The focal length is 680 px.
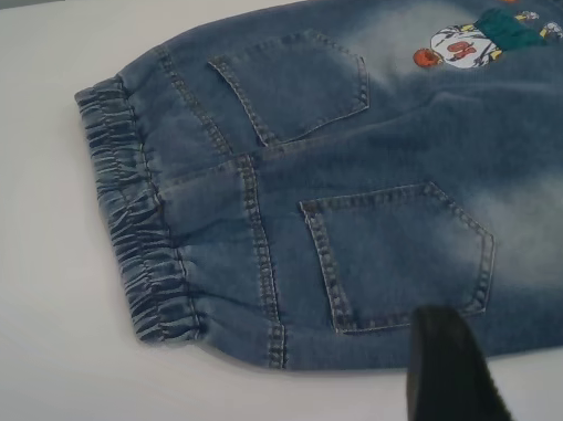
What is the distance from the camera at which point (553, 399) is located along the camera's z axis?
0.45 meters

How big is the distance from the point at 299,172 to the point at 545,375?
8.83 inches

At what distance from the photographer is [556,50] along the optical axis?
2.118ft

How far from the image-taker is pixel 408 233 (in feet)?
1.67

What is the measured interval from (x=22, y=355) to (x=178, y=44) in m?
0.31

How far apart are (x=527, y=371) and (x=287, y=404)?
6.45 inches

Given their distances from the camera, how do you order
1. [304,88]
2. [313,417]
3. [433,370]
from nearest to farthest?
[433,370] < [313,417] < [304,88]

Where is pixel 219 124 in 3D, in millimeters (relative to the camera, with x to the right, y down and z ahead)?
(-52, -73, 570)

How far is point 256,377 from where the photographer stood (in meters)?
0.45

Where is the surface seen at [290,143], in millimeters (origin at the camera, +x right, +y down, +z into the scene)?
(7, -52, 517)

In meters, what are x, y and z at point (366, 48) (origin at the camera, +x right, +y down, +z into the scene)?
(0.081, -0.155, 0.645)

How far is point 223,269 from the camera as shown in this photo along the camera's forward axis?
1.586 feet

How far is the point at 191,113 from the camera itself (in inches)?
22.64

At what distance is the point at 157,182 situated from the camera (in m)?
0.52

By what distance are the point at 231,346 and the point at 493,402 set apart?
37.4 cm

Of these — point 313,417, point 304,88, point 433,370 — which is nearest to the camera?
point 433,370

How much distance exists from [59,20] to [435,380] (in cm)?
65.8

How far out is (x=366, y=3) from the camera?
2.244ft

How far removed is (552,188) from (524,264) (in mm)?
75

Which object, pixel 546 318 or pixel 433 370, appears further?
pixel 546 318

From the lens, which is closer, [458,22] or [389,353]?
[389,353]

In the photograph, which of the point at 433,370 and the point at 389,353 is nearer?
the point at 433,370

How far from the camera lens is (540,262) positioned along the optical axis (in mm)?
500
